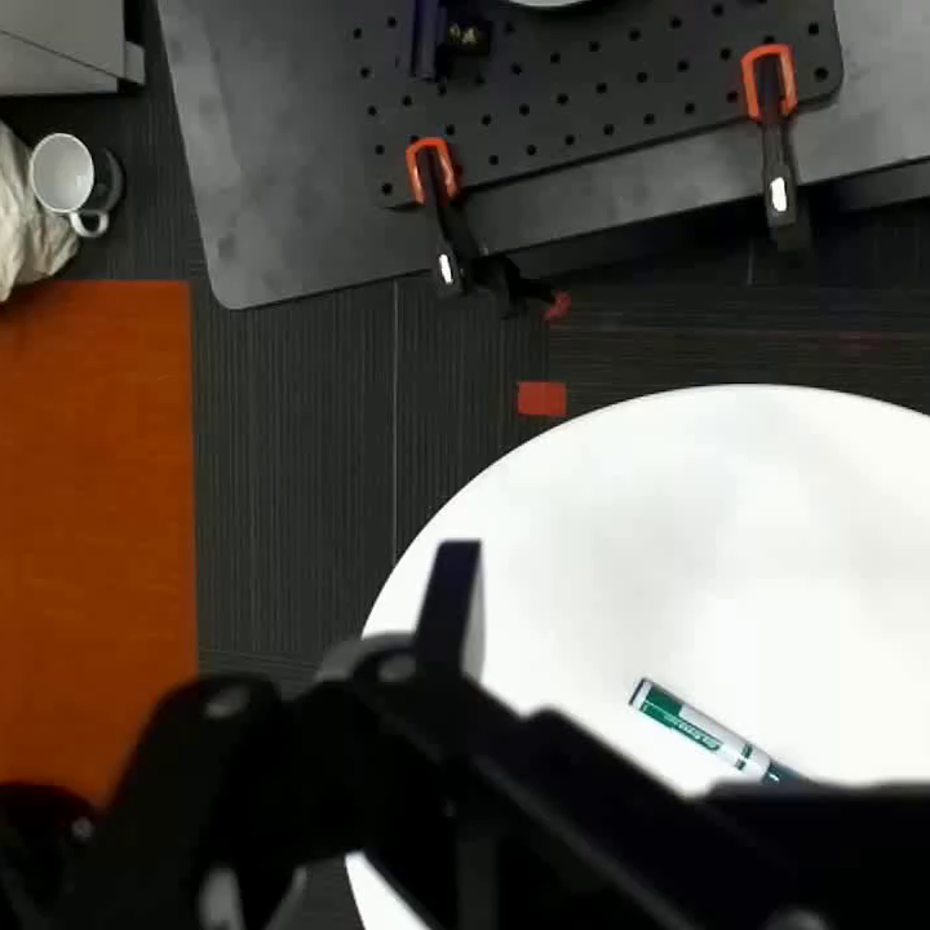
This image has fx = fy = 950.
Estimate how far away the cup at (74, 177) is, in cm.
139.2
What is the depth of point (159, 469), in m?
1.467
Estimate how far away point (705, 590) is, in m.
0.617
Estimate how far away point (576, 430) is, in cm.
61.9
